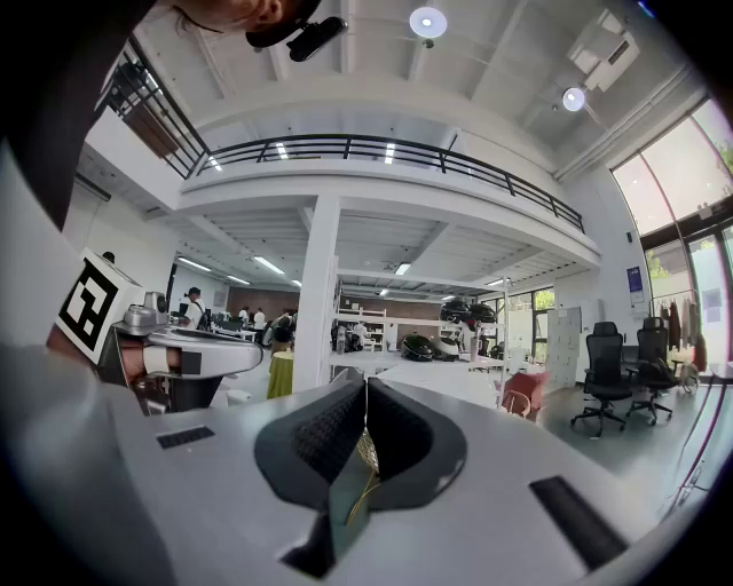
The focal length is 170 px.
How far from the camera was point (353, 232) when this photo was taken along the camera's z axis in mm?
2801

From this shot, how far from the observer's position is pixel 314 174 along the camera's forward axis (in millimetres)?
1650

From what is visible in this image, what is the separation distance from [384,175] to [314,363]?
1991 millimetres

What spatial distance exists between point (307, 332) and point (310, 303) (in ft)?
0.822

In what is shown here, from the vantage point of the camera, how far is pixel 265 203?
1725 mm

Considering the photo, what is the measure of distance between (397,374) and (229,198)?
2548 millimetres

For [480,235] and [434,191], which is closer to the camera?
[434,191]

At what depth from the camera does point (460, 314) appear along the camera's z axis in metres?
1.656

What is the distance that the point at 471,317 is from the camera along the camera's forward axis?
160.0cm

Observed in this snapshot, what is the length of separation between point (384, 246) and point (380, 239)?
262mm

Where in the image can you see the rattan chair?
[363, 452]

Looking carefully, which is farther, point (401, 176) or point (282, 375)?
point (282, 375)

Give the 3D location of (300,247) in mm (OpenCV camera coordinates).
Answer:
(-1414, -964, 3446)

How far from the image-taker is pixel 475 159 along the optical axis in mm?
2076

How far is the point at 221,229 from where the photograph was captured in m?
2.598

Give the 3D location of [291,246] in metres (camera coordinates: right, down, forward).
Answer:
(-1.598, -0.983, 3.387)

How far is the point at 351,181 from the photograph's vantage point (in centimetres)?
166.0

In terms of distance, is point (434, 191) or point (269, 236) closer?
point (434, 191)
